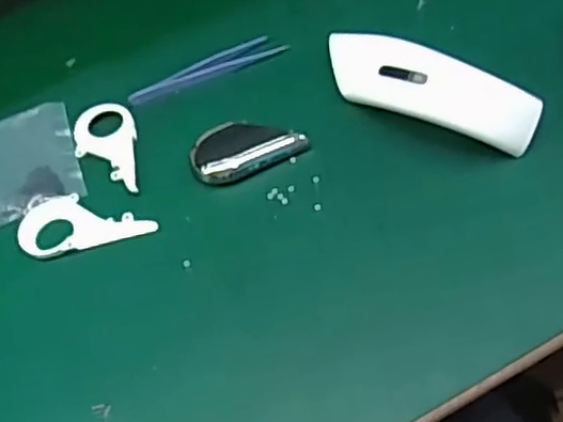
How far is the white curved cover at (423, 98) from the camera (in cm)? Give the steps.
Opposite edges: (328, 50), (540, 121)
Real size ≈ 15.5 cm
Apparent size = √((540 - 328)² + (121 - 50)²) = 224 px
Focal length ≈ 700 px
Depth = focal length × real size / apparent size = 700 × 15.5 / 224 = 48.4 cm
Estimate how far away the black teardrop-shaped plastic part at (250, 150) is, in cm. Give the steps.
Opposite edges: (199, 180), (304, 134)
Real size ≈ 8.3 cm
Apparent size = √((304 - 199)² + (180 - 134)²) = 115 px
Depth = focal length × real size / apparent size = 700 × 8.3 / 115 = 50.5 cm
